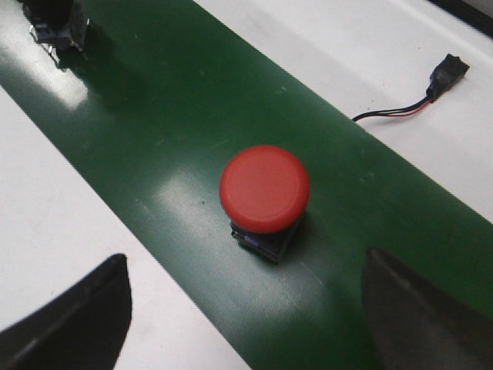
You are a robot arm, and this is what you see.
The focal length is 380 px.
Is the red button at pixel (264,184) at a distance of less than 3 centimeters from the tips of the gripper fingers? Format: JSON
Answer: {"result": false}
